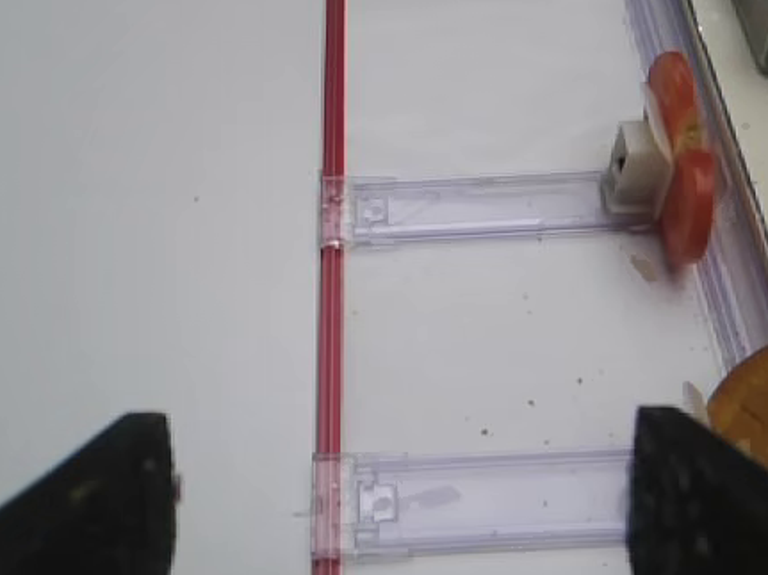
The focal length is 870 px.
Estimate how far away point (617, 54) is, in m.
0.46
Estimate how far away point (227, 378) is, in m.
0.37
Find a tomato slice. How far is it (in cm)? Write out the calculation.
Position in the image: (688, 203)
Edge pixels: (680, 266), (694, 148)
Apparent size = sqrt((694 - 680)^2 + (266 - 148)^2) = 119 px
Physical size ≈ 4.8 cm
Depth = focal length * physical size / apparent size = 870 * 4.8 / 119 = 35.1 cm
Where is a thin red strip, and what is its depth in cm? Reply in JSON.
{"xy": [328, 424], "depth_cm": 35.2}
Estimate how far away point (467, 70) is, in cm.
45.8
